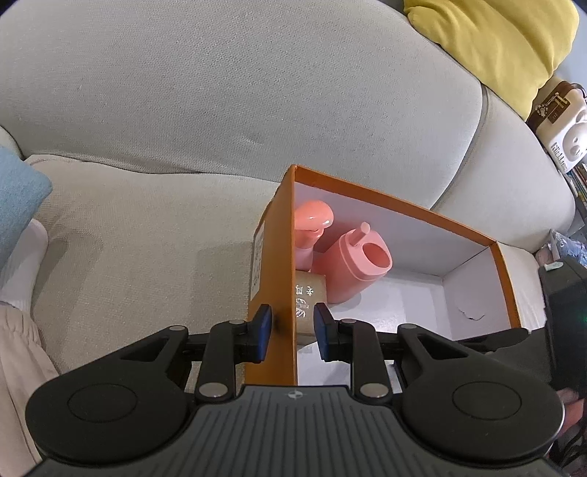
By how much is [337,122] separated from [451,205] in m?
0.298

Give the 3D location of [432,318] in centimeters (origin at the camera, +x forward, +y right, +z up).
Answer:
(32.5, 18.9, -9.3)

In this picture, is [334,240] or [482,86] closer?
[334,240]

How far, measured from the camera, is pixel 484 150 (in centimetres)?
38.5

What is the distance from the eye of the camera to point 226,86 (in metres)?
0.261

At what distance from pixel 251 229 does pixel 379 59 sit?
26.4 centimetres

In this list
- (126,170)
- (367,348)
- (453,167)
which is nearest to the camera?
(367,348)

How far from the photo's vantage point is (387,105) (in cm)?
31.0

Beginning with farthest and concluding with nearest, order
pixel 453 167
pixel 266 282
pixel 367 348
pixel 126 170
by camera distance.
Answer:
pixel 453 167 → pixel 126 170 → pixel 266 282 → pixel 367 348

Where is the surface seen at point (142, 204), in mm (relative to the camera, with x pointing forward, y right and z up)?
(260, -157, 46)

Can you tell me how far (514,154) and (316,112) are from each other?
0.444m

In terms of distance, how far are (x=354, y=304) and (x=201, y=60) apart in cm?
31.5

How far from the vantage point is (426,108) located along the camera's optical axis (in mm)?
321

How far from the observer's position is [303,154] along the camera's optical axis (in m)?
0.336

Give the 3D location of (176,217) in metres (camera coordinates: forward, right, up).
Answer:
(0.268, -0.119, 0.032)

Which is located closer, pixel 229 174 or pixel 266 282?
pixel 266 282

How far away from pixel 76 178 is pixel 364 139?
1.195 feet

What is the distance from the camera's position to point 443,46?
27.4 centimetres

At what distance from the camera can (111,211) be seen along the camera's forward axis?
0.792 ft

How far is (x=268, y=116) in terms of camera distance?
0.295m

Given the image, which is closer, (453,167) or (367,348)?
(367,348)

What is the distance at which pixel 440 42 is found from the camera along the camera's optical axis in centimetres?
26.9

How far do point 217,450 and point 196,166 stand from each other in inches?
12.81
